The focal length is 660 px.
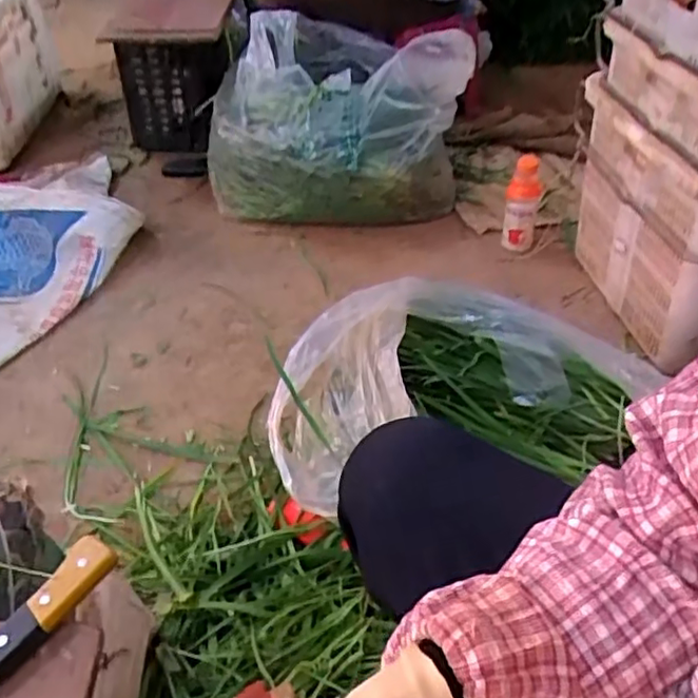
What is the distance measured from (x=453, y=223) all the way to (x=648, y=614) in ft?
3.997

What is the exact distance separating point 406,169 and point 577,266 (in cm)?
40.0

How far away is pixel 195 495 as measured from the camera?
945mm

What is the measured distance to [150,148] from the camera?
69.04 inches

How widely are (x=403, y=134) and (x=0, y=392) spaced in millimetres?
876

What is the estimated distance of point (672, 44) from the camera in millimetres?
910

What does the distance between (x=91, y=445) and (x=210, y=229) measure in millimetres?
576

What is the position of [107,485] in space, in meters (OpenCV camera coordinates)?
(-0.368, 0.207, 1.007)

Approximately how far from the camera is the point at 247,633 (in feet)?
2.423

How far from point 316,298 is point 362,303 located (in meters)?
0.370

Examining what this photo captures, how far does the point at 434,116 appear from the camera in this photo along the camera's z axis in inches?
54.03

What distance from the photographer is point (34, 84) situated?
5.450ft

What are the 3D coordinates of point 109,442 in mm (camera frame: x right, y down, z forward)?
(-372, 145, 1029)

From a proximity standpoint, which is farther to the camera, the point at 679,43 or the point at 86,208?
the point at 86,208

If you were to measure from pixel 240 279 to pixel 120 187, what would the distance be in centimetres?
49.0

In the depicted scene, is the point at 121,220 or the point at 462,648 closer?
the point at 462,648

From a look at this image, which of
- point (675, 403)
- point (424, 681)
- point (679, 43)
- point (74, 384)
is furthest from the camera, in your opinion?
point (74, 384)

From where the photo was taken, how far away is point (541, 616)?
0.303 m

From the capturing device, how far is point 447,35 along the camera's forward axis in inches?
53.47

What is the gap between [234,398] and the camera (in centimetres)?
109.6

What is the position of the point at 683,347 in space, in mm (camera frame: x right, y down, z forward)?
(520, -2, 1024)

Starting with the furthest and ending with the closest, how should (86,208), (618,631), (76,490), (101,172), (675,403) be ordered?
1. (101,172)
2. (86,208)
3. (76,490)
4. (675,403)
5. (618,631)
